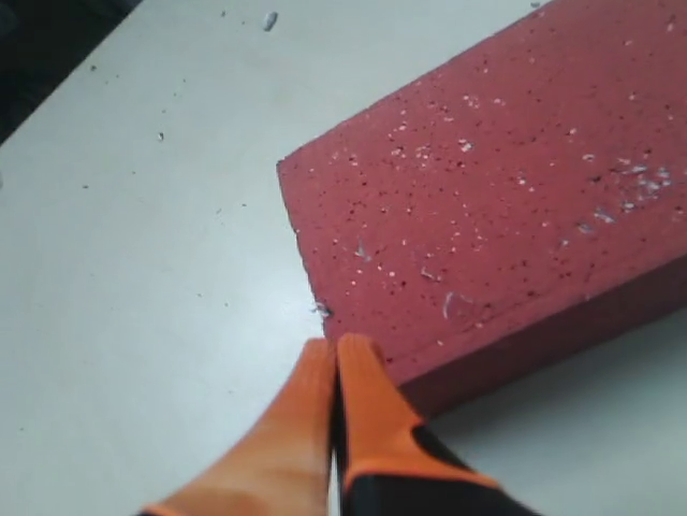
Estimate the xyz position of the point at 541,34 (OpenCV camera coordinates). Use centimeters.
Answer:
(7.7, -7.8, 20.7)

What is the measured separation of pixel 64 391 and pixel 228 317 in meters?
0.107

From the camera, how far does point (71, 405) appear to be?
11.26 inches

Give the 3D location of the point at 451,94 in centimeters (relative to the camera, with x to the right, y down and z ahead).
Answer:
(4.3, -5.7, 21.1)

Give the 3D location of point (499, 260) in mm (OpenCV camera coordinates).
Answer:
(50, 8, 169)

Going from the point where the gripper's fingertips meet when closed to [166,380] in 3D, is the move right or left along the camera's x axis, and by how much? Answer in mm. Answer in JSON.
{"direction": "left", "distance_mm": 87}

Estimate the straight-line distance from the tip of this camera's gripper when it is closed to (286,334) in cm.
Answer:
13.3

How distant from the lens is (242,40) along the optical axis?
0.405m

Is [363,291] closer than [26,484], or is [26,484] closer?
[363,291]

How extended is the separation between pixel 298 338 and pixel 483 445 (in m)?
0.093

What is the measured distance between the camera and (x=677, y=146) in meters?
0.164

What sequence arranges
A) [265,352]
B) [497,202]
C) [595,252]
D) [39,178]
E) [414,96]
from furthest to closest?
1. [39,178]
2. [265,352]
3. [414,96]
4. [497,202]
5. [595,252]

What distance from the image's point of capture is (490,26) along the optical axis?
0.293 m

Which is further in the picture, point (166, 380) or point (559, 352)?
point (166, 380)

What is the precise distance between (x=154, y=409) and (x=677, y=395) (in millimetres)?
222

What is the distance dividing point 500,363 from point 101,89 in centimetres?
42.1

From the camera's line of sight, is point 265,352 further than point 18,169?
No

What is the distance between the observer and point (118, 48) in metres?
0.487

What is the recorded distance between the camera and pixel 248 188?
1.036 ft

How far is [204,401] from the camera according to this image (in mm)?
250

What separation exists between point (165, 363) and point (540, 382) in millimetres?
180

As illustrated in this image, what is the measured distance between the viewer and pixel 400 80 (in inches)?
12.10

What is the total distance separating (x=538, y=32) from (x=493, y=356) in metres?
0.128

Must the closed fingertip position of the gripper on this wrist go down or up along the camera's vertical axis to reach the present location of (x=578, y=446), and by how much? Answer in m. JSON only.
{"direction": "down", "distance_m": 0.039}

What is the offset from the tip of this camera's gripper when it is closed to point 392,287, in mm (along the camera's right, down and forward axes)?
(17, -15, 58)

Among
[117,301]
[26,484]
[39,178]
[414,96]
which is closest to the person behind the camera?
[414,96]

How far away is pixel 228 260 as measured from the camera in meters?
0.291
